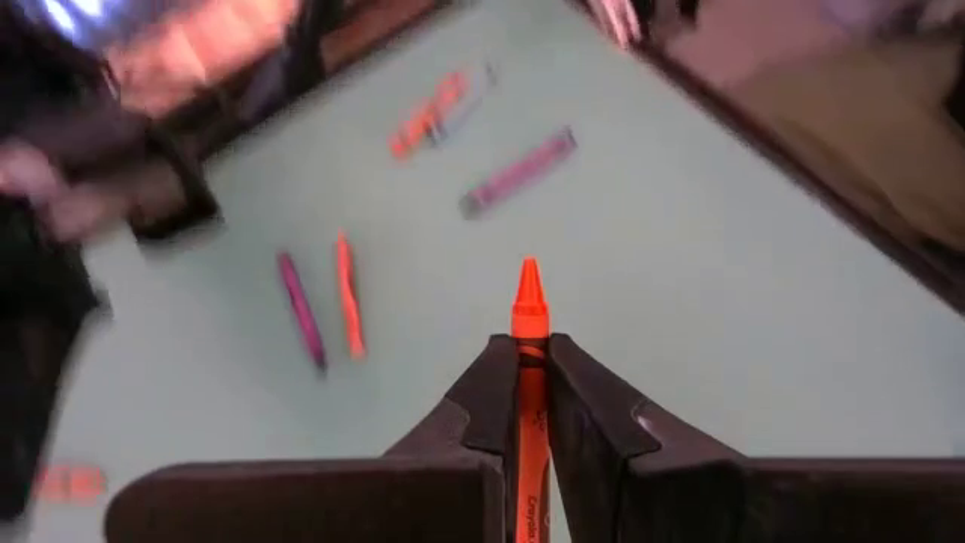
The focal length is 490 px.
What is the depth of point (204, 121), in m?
0.423
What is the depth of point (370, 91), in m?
0.438
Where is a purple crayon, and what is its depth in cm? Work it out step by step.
Position in the image: (528, 171)
Opposite edges: (463, 212), (574, 138)
Size in the image = √((574 - 463)² + (212 - 138)²) = 133 px
Physical size ≈ 10.5 cm
Depth = focal length · physical size / size in the image = 490 · 10.5 / 133 = 38.7 cm
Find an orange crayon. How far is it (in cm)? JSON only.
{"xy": [350, 303], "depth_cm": 33.8}
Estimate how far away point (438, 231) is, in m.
0.364
